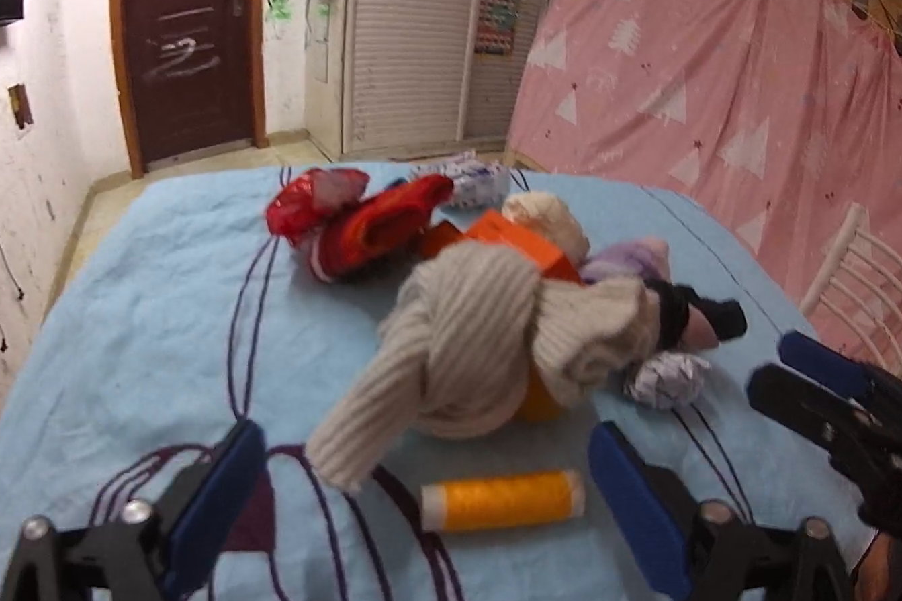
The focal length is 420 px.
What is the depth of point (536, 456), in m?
0.156
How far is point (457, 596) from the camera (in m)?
0.113
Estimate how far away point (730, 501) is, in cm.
13.5
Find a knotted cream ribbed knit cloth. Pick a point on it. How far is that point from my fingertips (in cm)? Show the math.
Where the fingertips would meet: at (425, 425), depth ≈ 13.1 cm
Knotted cream ribbed knit cloth: at (477, 313), depth ≈ 12.9 cm
Forward = object depth - fingertip depth = 12.9 - 13.1 = -0.2 cm
Right of the fingertips ≈ 1.6 cm
Down from the fingertips ≈ -3.6 cm
Distance = √(forward² + right² + down²) = √((-0.2)² + 1.6² + (-3.6)²) = 3.9 cm
